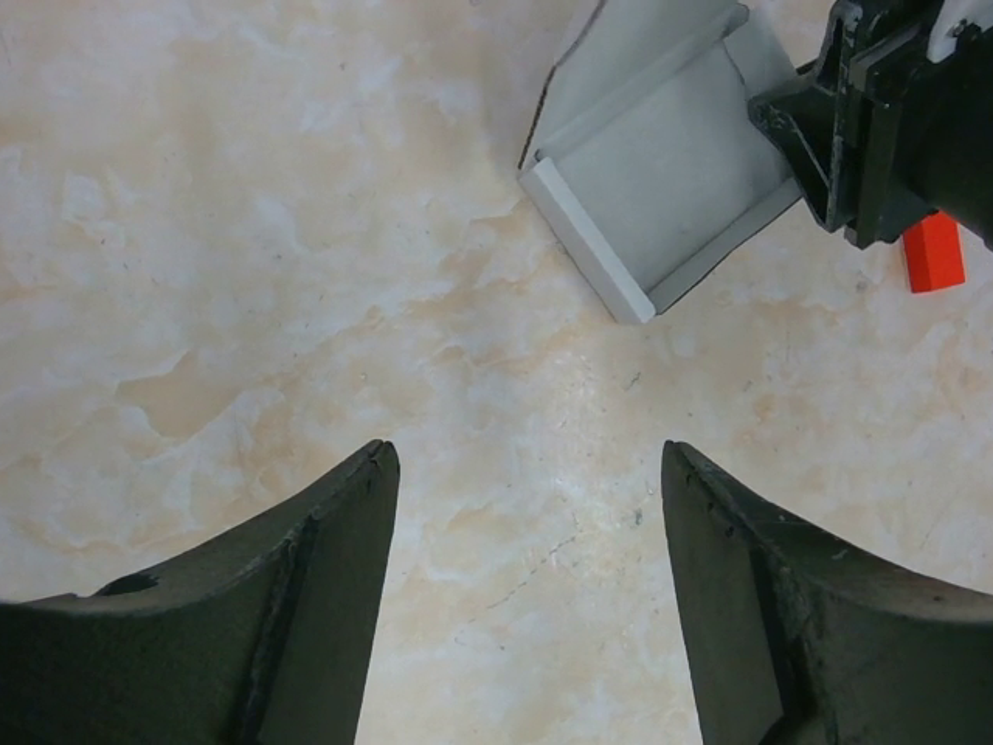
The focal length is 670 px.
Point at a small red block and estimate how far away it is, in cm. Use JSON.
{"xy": [934, 256], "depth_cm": 34.6}
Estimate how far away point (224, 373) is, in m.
0.256
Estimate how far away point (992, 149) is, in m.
0.198
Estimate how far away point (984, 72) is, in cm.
19.9
